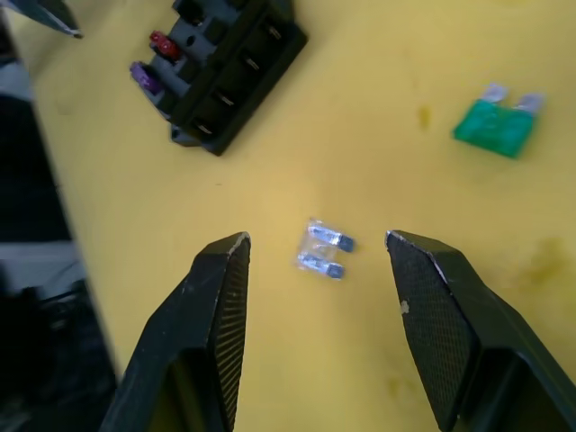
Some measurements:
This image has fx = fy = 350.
- How far apart are the spot at (257, 30) and the spot at (381, 382) in real space, point to point? Use cm.
- distance from the spot at (257, 30) to the spot at (381, 382) is roughly 13.6 cm
- Looking at this photo, what's the depth of the spot at (257, 30)? Use cm.
- Seen from the camera, the spot at (257, 30) lies at a depth of 14.4 cm.
- depth check: the spot at (413, 231) beyond the spot at (165, 301)? (yes/no)
- Yes.
